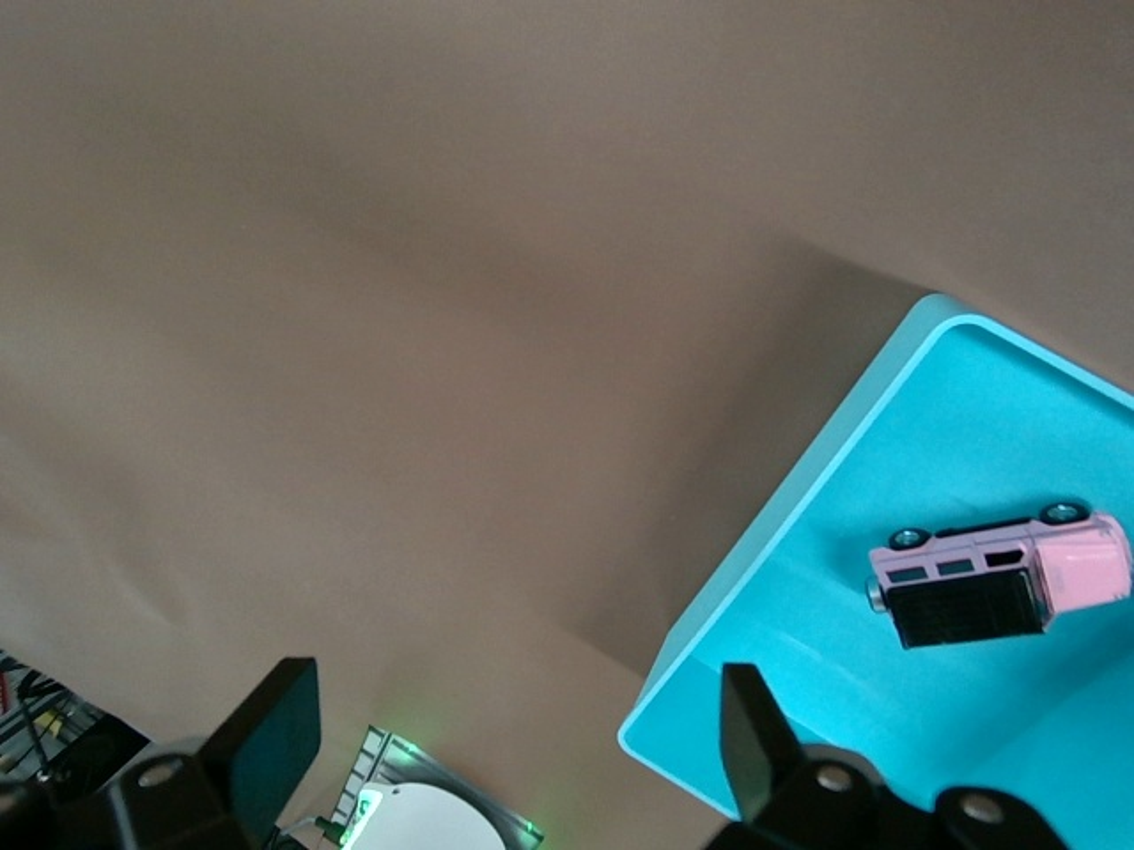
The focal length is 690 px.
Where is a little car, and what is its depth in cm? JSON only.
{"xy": [998, 579], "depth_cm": 36.2}
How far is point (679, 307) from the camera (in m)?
0.41
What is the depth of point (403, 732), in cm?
65.8
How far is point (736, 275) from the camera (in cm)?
39.5
